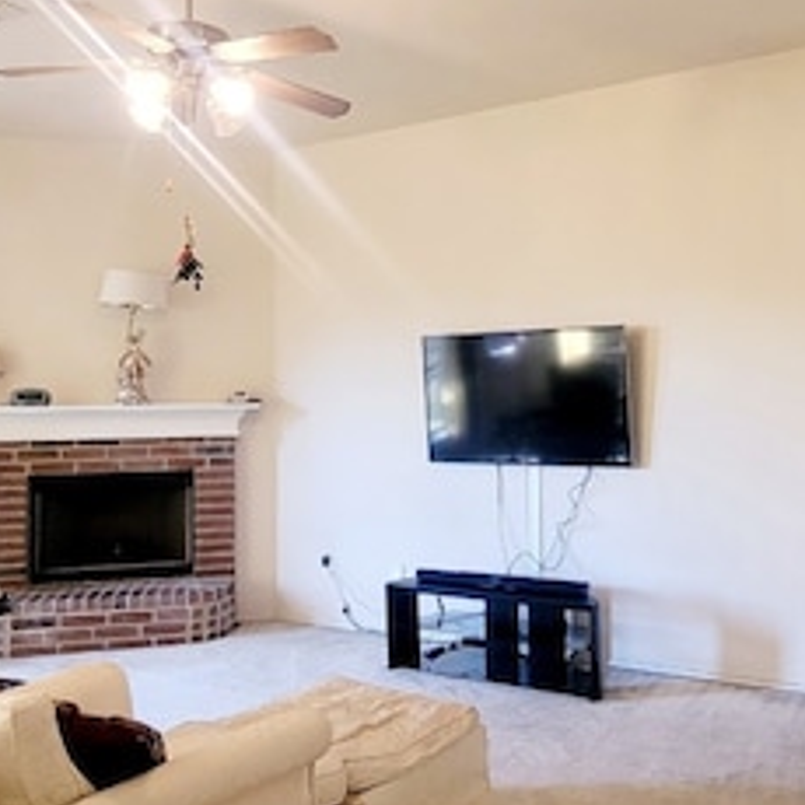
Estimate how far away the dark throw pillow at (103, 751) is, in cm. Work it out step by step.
Edge pixels: (62, 745), (165, 745)
Real span ≈ 21.1 cm
Apparent span = 165 - 62 = 103 px
Focal length ≈ 970 px
Distance = focal length * real span / apparent span = 970 * 21.1 / 103 = 198.7 cm
